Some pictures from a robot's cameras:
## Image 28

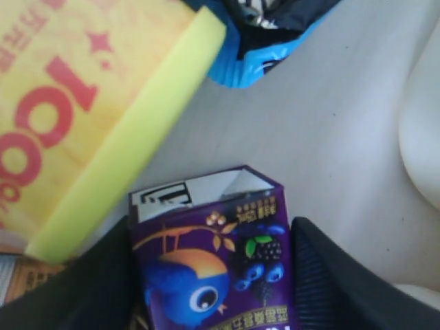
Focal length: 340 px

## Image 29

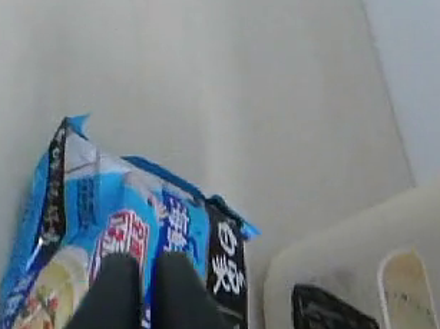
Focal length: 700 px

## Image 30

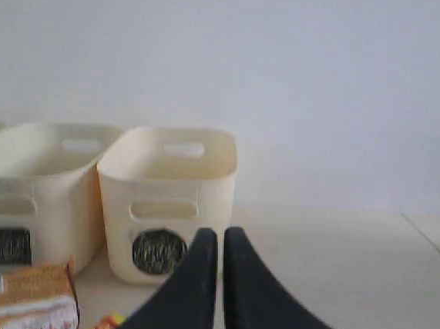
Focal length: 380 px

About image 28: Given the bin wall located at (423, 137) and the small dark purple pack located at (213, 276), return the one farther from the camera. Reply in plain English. Of the bin wall located at (423, 137) and the small dark purple pack located at (213, 276), the more remote from the camera is the bin wall.
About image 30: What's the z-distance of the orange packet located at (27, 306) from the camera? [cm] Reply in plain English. The camera's distance to the orange packet located at (27, 306) comes out to 37.1 cm.
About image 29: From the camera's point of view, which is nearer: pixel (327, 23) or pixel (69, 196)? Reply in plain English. In the depth comparison of pixel (327, 23) and pixel (69, 196), the closer one is pixel (69, 196).
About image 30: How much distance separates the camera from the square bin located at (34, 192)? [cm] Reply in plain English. The camera sees the square bin located at (34, 192) at a depth of 43.3 cm.
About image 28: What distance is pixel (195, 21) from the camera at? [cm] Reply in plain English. Looking through the camera, pixel (195, 21) is about 6.3 cm away.
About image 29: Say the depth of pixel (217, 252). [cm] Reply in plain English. Seen from the camera, pixel (217, 252) lies at a depth of 37.5 cm.
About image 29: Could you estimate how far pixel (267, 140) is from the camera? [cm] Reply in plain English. The camera sees pixel (267, 140) at a depth of 52.0 cm.
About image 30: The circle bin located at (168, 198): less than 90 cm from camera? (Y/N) Y
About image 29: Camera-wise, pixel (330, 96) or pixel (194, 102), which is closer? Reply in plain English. From the camera's viewpoint, the closer of pixel (330, 96) and pixel (194, 102) is pixel (194, 102).
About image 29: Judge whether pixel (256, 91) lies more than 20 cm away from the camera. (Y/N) Y
